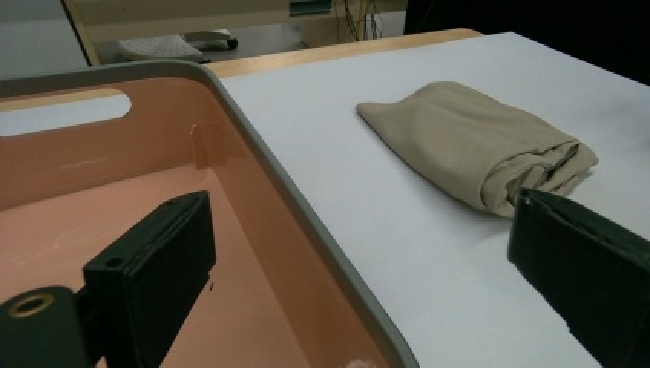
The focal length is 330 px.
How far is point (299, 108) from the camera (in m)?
0.371
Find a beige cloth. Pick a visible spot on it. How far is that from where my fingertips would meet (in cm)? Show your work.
Where the fingertips would meet: at (353, 206), depth ≈ 11.4 cm
Beige cloth: at (482, 147), depth ≈ 27.8 cm
Ahead = object depth − fingertip depth = 27.8 − 11.4 = 16.4 cm
Right of the fingertips ≈ 12.2 cm
Down from the fingertips ≈ -3.8 cm
Distance = √(ahead² + right² + down²) = √(16.4² + 12.2² + (-3.8)²) = 20.8 cm
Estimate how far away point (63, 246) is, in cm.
21.4
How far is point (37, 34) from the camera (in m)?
1.047
